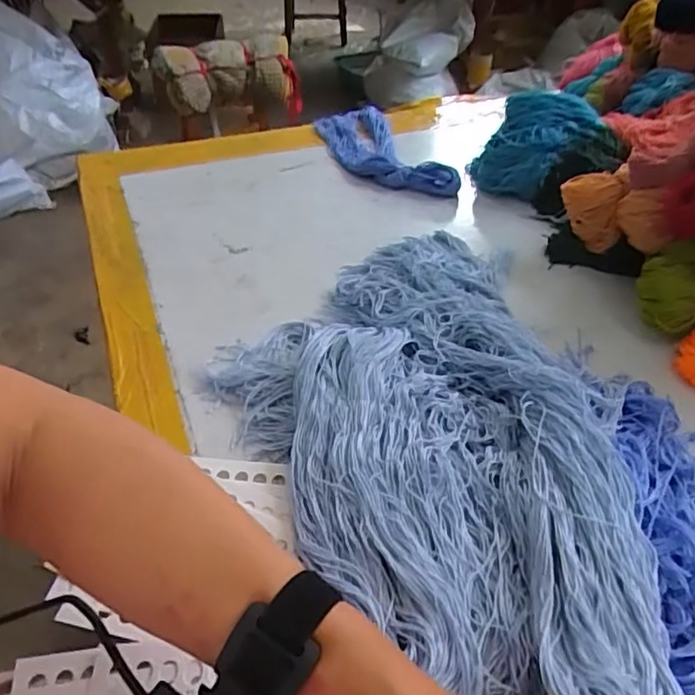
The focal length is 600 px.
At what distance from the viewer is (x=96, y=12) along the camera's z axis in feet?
7.049

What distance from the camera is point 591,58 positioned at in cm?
102.0

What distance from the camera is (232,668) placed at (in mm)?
249

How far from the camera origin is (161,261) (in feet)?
2.143

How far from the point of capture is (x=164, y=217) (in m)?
0.722

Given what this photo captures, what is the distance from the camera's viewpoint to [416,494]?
0.382m

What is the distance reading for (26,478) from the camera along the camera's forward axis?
264 millimetres

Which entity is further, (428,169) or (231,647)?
(428,169)

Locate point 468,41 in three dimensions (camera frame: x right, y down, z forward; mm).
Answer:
(476, -1199, 2342)

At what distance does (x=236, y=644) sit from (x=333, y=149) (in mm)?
747

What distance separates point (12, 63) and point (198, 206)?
1.808 meters

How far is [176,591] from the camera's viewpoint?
0.844 feet

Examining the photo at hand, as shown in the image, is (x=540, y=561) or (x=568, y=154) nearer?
(x=540, y=561)

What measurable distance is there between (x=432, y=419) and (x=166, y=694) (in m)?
0.243

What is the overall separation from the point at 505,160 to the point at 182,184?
1.334ft

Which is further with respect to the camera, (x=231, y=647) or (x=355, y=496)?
(x=355, y=496)

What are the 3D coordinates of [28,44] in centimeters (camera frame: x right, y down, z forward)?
(-108.6, -103.3, 205.7)

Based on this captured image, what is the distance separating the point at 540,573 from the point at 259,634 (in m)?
0.171

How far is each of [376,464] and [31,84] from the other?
7.264 feet

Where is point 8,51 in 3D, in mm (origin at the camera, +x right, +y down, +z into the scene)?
(-1135, -992, 2027)

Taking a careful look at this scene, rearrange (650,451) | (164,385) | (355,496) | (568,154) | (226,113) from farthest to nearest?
(226,113) → (568,154) → (164,385) → (650,451) → (355,496)

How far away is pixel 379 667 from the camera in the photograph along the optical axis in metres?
0.240

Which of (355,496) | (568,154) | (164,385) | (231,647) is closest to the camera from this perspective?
(231,647)
